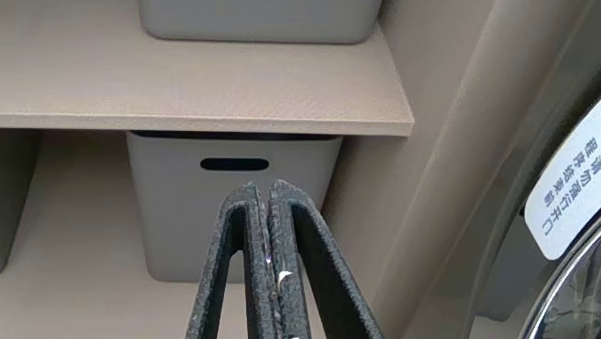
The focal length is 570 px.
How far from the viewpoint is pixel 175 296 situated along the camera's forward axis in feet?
2.67

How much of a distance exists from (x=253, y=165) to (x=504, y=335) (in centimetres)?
38.4

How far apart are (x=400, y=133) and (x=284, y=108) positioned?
0.346 ft

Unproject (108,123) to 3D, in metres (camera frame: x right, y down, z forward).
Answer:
(-0.167, -0.040, 0.481)

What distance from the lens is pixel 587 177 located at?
0.935 ft

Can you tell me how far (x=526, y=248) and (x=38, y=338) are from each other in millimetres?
658

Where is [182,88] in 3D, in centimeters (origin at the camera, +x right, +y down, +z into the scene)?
(-10.8, -7.2, 51.4)

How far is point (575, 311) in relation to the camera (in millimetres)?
299

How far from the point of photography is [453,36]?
450 mm

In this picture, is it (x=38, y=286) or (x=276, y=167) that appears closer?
(x=276, y=167)

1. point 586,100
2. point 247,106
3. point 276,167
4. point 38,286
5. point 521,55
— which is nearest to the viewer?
point 586,100

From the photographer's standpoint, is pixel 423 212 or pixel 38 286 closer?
pixel 423 212

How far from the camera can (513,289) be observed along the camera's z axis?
1.099 feet

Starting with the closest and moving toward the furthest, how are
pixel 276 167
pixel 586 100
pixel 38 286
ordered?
pixel 586 100, pixel 276 167, pixel 38 286

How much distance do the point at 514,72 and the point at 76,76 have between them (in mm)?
359

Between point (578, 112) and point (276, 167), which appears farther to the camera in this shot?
point (276, 167)

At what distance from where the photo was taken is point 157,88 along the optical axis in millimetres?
509

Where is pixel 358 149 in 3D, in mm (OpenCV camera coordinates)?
(62, -22, 671)

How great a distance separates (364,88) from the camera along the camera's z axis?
54.6 centimetres

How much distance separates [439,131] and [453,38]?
6.9cm

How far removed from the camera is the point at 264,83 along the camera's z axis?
1.747ft

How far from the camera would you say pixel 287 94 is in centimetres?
52.6

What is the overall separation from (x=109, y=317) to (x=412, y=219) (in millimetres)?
471
